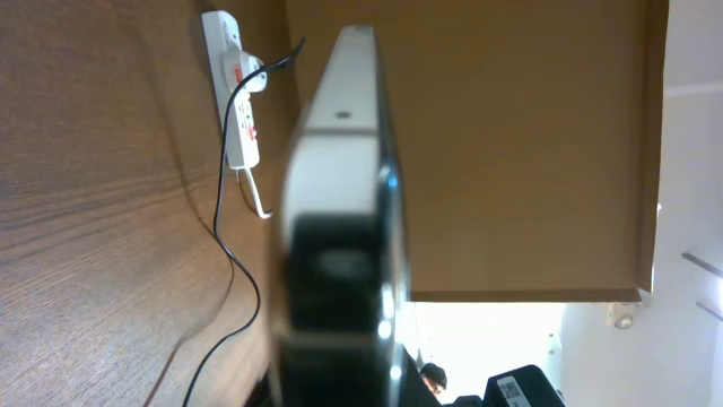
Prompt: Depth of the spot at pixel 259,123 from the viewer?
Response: 625 mm

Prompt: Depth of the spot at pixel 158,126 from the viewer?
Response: 368 mm

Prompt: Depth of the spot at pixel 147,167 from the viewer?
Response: 347 mm

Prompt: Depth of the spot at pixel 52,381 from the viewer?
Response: 242 mm

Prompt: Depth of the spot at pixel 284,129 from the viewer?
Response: 747 mm

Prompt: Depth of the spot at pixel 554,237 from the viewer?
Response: 834 mm

